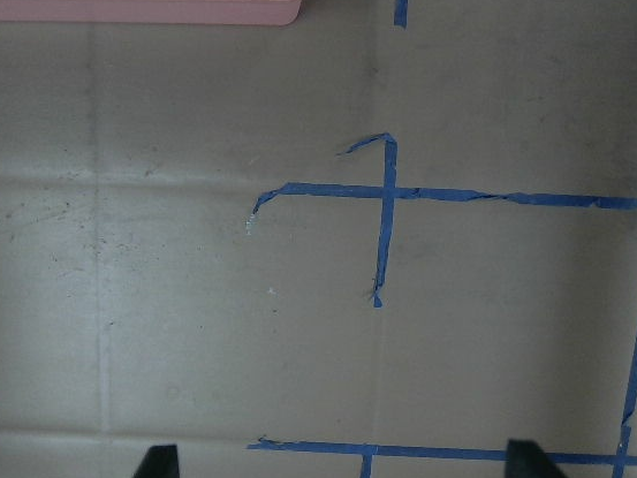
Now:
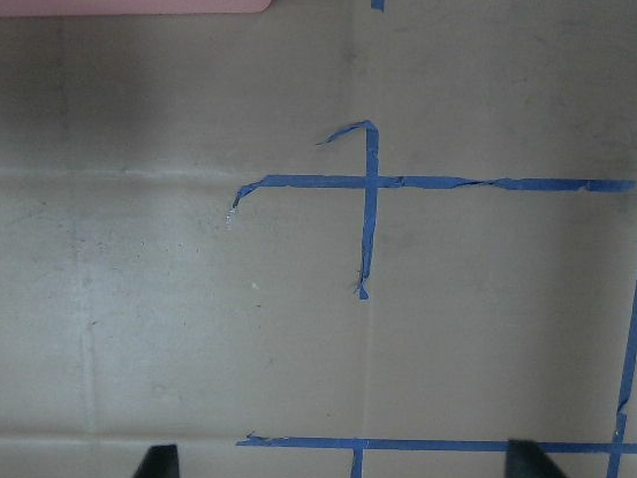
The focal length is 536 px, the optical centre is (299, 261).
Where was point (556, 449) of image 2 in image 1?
[563, 460]
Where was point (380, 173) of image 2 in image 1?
[398, 184]
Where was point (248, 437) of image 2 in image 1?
[259, 440]
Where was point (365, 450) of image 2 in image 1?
[374, 456]
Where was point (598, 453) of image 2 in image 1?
[602, 464]
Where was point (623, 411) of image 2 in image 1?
[628, 424]
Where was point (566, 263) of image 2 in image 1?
[575, 276]
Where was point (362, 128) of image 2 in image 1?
[381, 140]
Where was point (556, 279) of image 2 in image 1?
[566, 292]
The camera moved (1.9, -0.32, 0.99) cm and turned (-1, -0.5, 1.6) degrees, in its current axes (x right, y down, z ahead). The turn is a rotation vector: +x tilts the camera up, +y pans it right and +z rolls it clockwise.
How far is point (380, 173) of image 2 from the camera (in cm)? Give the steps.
In image 1: (398, 184)
Lens distortion: small
Without the rotation = (398, 184) rotated by (1, 0.5, -1.6) degrees = (401, 171)
Parallax in x = 401 - 380 = 21 px
Pixels from centre = 401 - 299 = 102 px
Depth = (focal length * move right - pixels from centre * move ahead) / parallax = (536 * 1.9 - 102 * 0.99) / 21 = (1018.4 - 100.98) / 21 = 917.42 / 21 = 43.7 cm
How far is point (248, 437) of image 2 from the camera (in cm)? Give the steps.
In image 1: (259, 440)
Lens distortion: small
Without the rotation = (259, 440) rotated by (1, 0.5, -1.6) degrees = (269, 431)
Parallax in x = 269 - 248 = 21 px
Pixels from centre = 269 - 299 = -30 px
Depth = (focal length * move right - pixels from centre * move ahead) / parallax = (536 * 1.9 - (-30) * 0.99) / 21 = (1018.4 - (-29.7)) / 21 = 1048.1 / 21 = 49.9 cm
